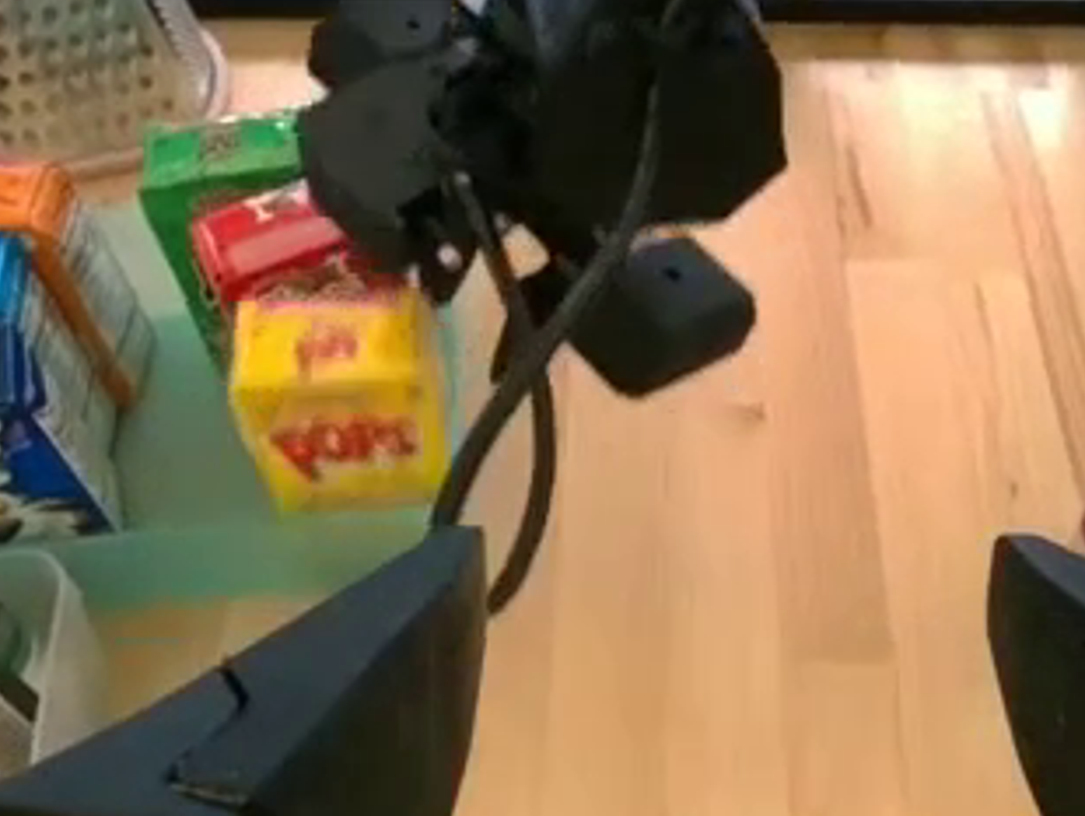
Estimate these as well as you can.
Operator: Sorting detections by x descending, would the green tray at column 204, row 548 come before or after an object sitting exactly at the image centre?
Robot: after
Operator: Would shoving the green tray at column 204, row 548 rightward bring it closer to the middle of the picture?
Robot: yes
